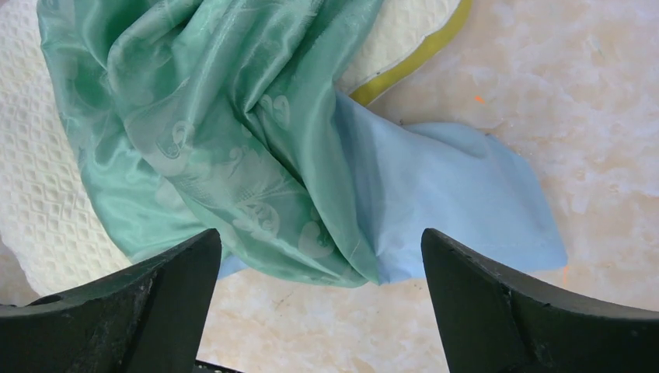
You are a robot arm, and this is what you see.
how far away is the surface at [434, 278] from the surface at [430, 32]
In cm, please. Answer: 20.2 cm.
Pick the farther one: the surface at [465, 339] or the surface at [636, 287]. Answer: The surface at [636, 287].
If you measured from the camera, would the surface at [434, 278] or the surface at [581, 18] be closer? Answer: The surface at [434, 278].
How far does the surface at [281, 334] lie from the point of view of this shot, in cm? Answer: 37.7 cm.
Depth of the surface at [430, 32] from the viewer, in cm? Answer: 25.6 cm.
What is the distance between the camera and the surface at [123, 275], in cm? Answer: 9.2 cm.
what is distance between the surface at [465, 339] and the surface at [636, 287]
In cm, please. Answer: 30.2 cm.
